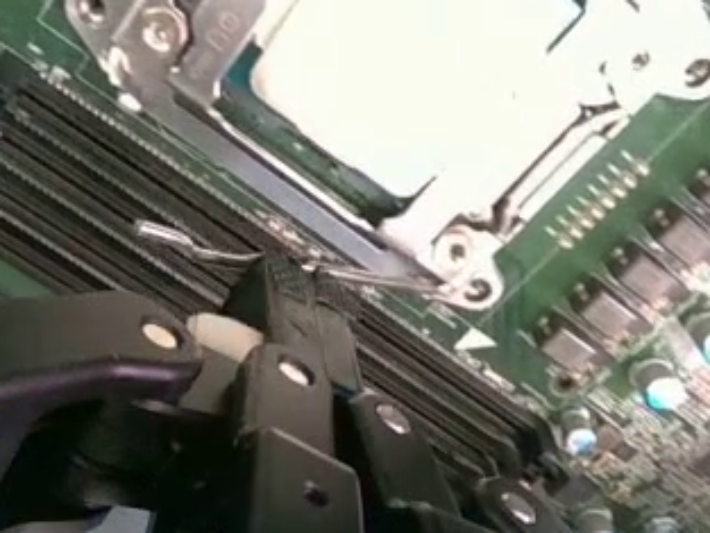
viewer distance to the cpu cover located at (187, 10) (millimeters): 158
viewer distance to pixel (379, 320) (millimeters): 191
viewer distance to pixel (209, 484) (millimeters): 100
